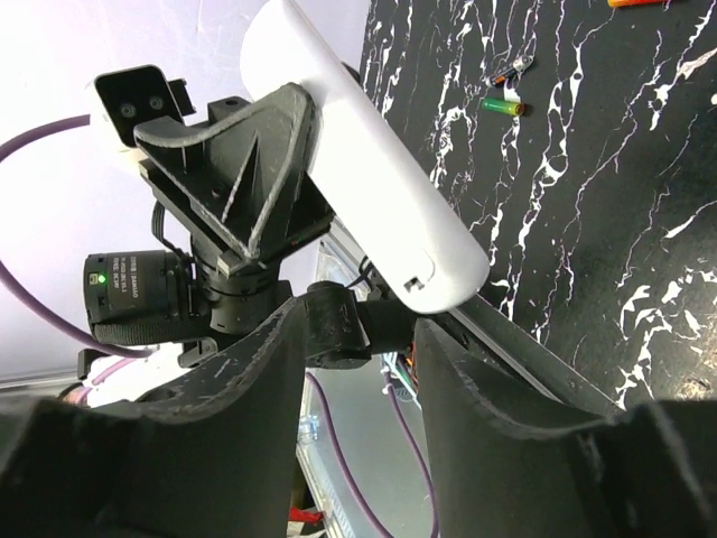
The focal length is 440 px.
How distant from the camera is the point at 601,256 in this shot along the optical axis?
12.10 inches

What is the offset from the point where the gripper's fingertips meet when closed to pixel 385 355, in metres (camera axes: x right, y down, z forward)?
(0.033, 0.090, 0.439)

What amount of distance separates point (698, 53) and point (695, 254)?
4.52 inches

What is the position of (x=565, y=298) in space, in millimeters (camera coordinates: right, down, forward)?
(155, 19, 335)

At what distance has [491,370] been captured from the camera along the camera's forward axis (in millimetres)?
98

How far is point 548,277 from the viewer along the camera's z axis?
0.348 metres

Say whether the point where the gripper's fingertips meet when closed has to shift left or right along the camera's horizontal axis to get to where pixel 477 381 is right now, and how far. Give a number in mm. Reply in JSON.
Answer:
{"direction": "right", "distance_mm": 26}

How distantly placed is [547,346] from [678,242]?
0.127 metres

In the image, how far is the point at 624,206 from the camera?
290 millimetres

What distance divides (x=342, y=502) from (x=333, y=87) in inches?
29.21

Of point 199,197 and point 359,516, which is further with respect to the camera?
point 359,516

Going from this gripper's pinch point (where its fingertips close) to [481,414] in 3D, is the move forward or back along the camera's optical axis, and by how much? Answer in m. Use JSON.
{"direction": "back", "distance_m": 0.075}

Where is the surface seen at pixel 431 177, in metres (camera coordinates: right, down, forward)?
(0.076, -0.106, 0.483)

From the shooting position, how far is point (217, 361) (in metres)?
0.097

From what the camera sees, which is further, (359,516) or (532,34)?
(359,516)

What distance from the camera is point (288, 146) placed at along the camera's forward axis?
0.176 meters

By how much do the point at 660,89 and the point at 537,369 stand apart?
0.222 metres

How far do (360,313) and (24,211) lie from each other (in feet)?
1.614

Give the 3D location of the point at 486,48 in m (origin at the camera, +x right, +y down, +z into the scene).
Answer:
(0.113, -0.205, 0.397)

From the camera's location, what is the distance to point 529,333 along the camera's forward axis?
36.9 centimetres

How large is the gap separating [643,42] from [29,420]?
0.352 m

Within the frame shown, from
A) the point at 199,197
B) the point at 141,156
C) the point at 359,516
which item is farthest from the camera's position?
the point at 359,516

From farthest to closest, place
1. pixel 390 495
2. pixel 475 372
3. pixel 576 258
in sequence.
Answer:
1. pixel 390 495
2. pixel 576 258
3. pixel 475 372

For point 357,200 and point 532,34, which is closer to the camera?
point 357,200

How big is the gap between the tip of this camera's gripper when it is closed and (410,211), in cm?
5.0

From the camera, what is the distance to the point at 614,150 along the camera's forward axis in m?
0.295

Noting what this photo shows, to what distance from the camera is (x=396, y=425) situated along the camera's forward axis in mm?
566
